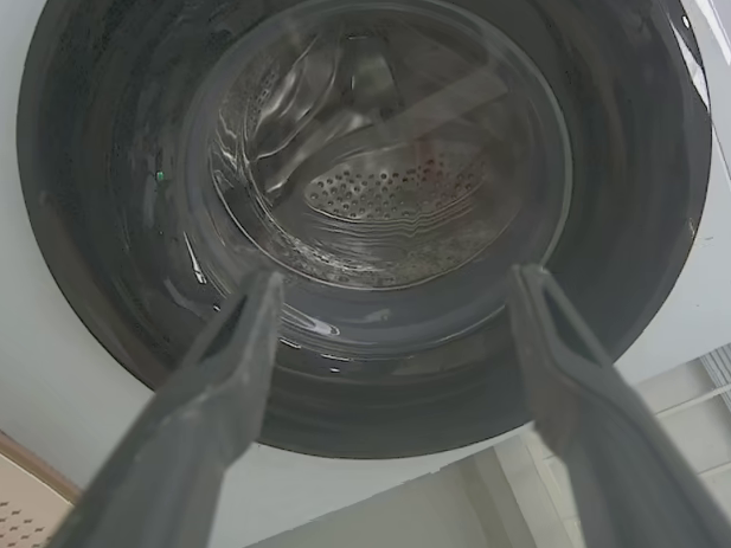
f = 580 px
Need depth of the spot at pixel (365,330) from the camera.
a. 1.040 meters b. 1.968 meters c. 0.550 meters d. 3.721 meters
c
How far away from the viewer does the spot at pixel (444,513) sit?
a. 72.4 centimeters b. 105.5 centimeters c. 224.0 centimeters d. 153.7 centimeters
d
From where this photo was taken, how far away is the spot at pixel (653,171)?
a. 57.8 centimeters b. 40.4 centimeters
b
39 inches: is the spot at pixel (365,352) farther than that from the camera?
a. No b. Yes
a
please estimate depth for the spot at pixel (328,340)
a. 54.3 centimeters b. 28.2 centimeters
a
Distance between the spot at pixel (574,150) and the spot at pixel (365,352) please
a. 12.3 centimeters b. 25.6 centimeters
b
